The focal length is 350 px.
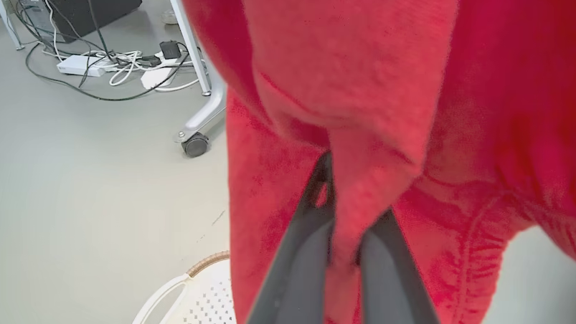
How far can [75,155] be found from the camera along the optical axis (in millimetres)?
1039

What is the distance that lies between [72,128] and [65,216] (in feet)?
1.301

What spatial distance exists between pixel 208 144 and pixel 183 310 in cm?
53.5

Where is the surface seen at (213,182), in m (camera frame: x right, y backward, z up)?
(-0.169, -0.854, -0.046)

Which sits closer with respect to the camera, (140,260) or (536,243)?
(536,243)

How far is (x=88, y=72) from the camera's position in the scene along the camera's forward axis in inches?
56.95

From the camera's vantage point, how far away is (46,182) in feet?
3.175

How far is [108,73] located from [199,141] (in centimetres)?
71.7

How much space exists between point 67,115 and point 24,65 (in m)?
0.624

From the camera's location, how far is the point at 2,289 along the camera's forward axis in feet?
2.408

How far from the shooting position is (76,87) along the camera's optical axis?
1.354m

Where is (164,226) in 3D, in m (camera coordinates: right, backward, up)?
(-0.252, -0.784, -0.132)

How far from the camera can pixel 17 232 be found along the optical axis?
84.4cm

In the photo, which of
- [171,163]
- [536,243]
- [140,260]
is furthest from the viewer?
[171,163]

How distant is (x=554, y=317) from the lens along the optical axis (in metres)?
0.482

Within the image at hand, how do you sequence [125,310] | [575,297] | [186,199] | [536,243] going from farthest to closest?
1. [186,199]
2. [125,310]
3. [536,243]
4. [575,297]

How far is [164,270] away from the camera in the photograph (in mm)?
698

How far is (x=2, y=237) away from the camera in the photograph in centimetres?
84.0

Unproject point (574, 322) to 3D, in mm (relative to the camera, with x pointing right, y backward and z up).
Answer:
(431, -470, -247)

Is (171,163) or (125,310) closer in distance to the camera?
(125,310)

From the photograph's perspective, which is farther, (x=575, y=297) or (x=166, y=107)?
(x=166, y=107)

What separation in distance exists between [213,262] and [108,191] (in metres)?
0.508

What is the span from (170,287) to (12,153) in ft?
2.977
